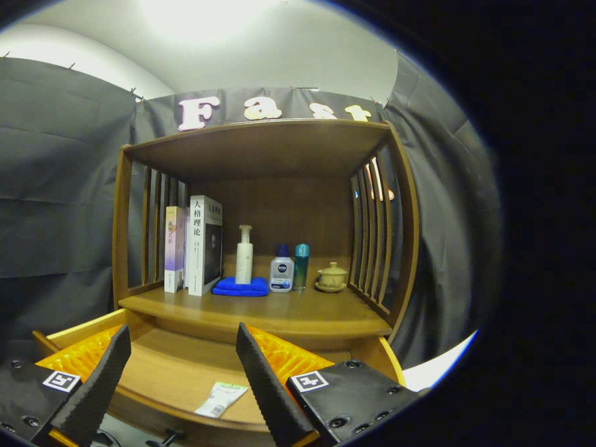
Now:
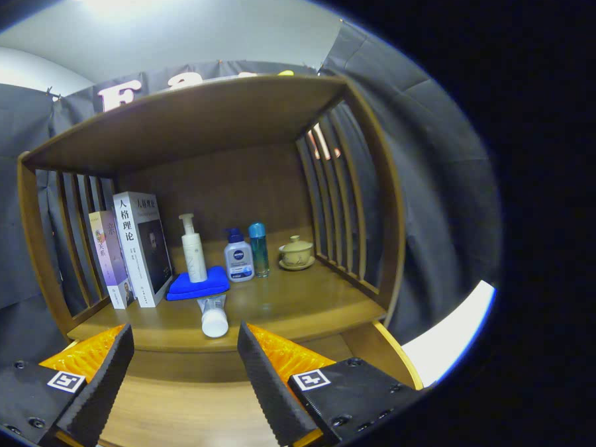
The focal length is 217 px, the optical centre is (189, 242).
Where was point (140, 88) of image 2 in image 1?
[218, 105]
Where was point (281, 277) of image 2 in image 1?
[313, 295]
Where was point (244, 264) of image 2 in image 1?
[284, 277]
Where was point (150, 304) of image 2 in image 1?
[198, 293]
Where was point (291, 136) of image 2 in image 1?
[346, 172]
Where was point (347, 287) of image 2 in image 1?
[366, 308]
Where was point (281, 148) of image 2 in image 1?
[337, 182]
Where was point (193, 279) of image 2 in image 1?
[238, 281]
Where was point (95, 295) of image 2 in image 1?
[152, 275]
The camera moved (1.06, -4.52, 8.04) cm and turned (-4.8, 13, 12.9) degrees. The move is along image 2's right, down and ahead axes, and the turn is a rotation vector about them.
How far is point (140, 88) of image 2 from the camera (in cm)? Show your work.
Same point in image 1: (218, 105)
Lens distortion: too large to triangulate
Depth ≈ 102.4 cm
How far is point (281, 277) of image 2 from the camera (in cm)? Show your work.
Same point in image 1: (313, 295)
Lens distortion: too large to triangulate
Depth ≈ 45.7 cm
